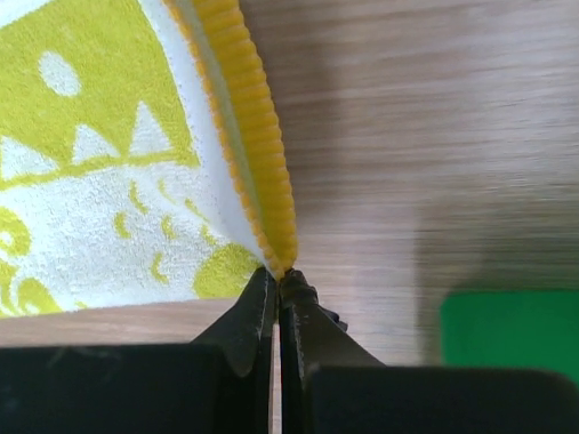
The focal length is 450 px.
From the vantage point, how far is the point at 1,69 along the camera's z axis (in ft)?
0.479

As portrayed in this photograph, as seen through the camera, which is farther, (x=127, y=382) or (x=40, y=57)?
(x=40, y=57)

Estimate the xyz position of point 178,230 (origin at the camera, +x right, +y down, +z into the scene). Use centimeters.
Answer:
(-4.1, 0.5, 16.5)

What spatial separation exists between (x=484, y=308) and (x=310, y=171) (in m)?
0.079

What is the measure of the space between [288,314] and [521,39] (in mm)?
94

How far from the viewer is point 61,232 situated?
180mm

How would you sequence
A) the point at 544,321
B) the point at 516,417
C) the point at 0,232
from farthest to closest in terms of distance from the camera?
the point at 0,232 > the point at 544,321 > the point at 516,417

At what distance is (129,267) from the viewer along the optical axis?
7.10 inches

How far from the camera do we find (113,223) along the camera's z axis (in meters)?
0.171

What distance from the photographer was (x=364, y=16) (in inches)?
4.84

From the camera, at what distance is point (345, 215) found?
0.161 m

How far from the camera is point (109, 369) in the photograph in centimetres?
3.3

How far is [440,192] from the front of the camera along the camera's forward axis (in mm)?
148

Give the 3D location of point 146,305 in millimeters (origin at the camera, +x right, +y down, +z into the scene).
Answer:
(-68, 42, 210)

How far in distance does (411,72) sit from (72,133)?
11.3cm

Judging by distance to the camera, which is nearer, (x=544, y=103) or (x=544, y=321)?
(x=544, y=103)

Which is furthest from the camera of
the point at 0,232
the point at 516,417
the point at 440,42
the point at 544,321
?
the point at 0,232

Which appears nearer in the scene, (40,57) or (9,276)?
(40,57)

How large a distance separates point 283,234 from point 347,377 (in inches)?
4.34

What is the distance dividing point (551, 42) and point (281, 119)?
0.254ft

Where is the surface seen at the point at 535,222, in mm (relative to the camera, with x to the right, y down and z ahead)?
(82, 2, 148)

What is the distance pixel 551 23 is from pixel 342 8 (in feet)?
0.177

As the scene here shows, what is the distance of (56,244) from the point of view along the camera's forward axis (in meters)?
0.184
